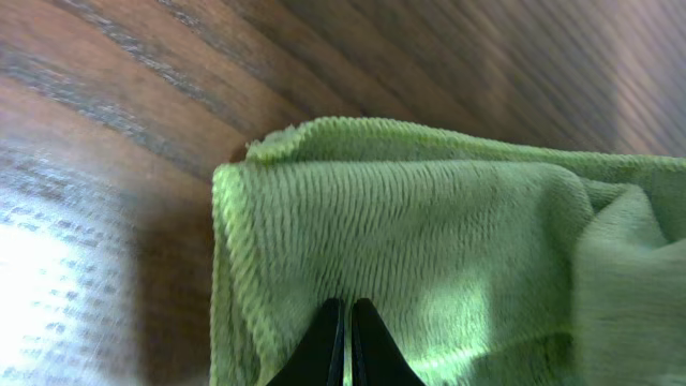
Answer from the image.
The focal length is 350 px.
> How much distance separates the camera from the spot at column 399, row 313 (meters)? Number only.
0.105
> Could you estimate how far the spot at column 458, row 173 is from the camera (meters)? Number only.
0.110
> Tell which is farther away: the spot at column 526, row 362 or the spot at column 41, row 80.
spot at column 526, row 362
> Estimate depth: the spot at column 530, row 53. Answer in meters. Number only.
0.124
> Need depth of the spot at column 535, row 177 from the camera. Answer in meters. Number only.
0.124
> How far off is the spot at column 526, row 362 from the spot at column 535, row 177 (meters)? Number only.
0.072
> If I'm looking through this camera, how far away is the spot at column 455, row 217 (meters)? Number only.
0.106
